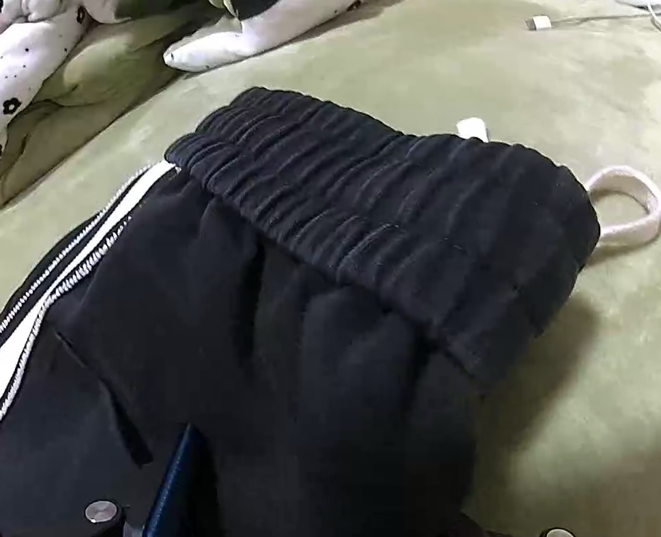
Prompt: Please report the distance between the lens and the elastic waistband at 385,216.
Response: From where the picture was taken, the elastic waistband at 385,216 is about 0.092 m away.

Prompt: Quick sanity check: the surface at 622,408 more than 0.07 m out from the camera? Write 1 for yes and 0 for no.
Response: 1

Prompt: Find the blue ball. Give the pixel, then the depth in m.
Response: I don't see a blue ball.

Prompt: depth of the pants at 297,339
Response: The pants at 297,339 has a depth from the camera of 0.088 m.

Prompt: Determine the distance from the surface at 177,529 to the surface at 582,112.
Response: A straight line from the surface at 177,529 to the surface at 582,112 would be 0.225 m long.

